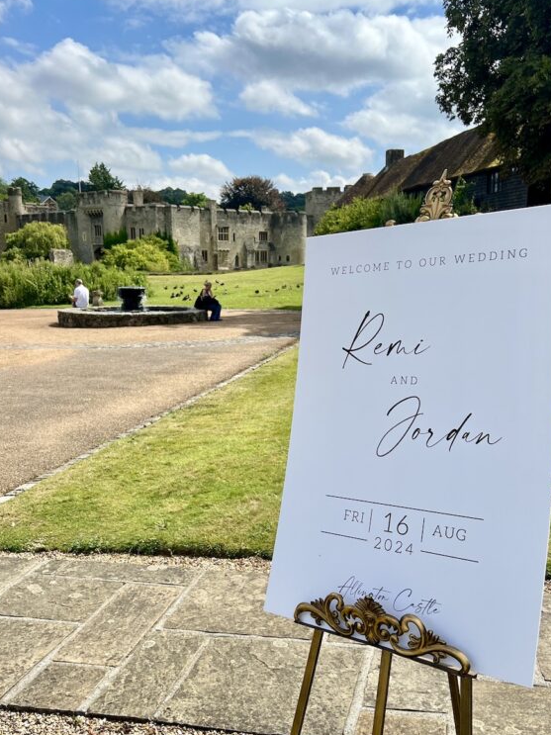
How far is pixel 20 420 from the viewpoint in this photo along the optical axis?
801 cm

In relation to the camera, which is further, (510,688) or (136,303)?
(136,303)

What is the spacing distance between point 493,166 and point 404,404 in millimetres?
29534

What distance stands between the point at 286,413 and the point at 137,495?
9.70 ft

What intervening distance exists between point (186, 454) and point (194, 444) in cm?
35

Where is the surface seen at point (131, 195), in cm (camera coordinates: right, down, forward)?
(-1157, -1373, 5294)

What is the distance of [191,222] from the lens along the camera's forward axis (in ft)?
169

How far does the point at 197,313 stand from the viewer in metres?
20.3

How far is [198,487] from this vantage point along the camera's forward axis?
213 inches

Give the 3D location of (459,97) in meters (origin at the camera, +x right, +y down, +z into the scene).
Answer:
(6.33, -9.27, 22.87)

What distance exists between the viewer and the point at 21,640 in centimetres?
323

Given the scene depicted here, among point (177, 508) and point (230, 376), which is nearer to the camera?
point (177, 508)

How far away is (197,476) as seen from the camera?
18.6 feet

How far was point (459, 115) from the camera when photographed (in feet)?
76.2

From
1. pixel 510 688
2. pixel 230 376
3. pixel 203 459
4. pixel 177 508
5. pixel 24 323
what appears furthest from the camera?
pixel 24 323

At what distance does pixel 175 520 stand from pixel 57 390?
583 cm

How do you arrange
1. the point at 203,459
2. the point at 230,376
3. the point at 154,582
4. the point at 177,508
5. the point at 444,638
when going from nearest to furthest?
the point at 444,638 → the point at 154,582 → the point at 177,508 → the point at 203,459 → the point at 230,376

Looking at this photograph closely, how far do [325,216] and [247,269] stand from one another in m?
23.1

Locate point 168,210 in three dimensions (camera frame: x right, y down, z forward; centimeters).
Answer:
(-822, -1205, 5078)

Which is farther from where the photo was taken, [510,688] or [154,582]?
[154,582]

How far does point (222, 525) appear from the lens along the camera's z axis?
15.1 feet

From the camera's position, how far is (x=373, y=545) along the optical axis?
1733mm

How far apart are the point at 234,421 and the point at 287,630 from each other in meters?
4.45
